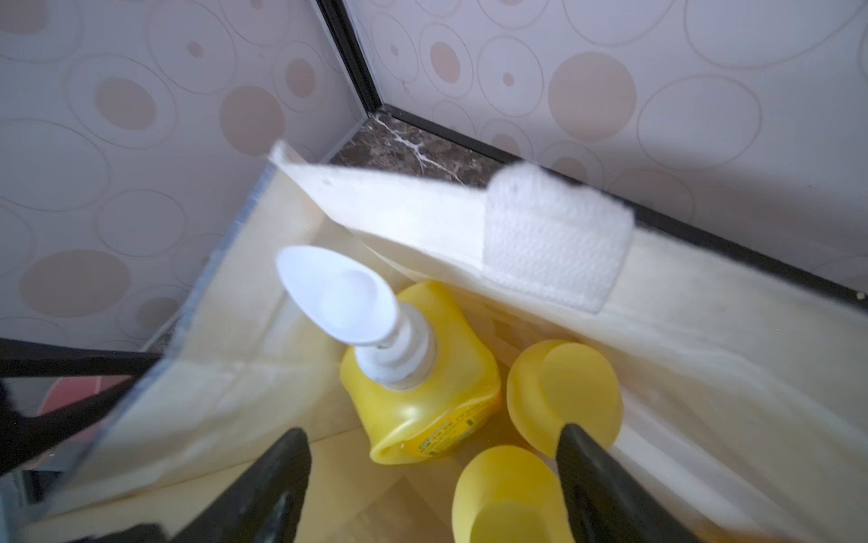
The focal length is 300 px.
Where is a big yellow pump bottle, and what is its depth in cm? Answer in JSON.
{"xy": [420, 378], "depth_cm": 13.8}
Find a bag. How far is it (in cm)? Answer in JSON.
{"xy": [737, 355], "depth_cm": 8.1}
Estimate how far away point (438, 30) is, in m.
0.434
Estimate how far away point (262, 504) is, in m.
0.071
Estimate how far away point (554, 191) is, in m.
0.079
